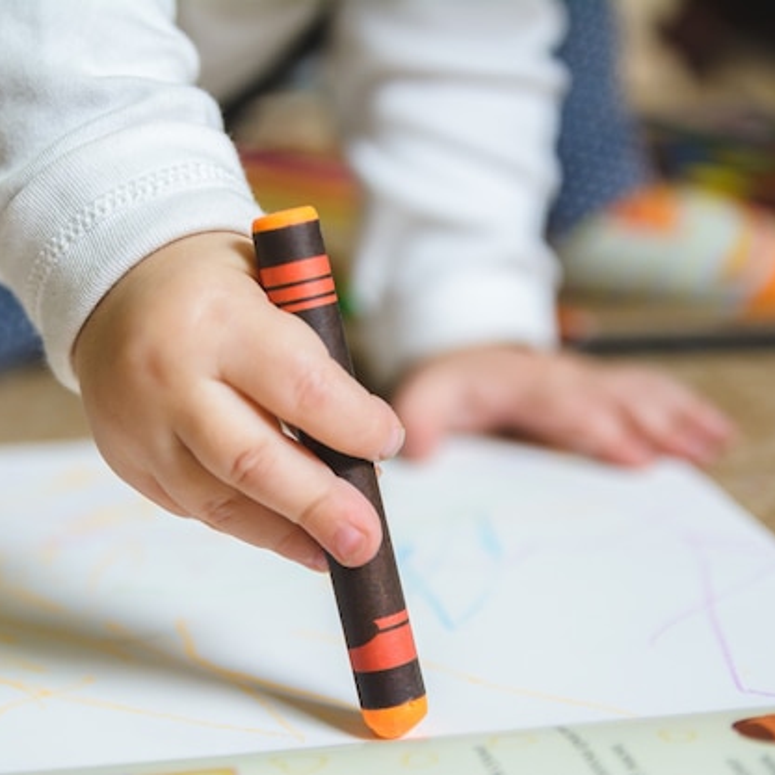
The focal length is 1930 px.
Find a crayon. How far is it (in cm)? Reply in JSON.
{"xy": [374, 578], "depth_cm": 40.2}
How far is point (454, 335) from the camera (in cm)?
63.9
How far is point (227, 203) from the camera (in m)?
0.420
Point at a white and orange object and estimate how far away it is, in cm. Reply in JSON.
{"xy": [690, 253], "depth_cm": 79.4}
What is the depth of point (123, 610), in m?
0.479
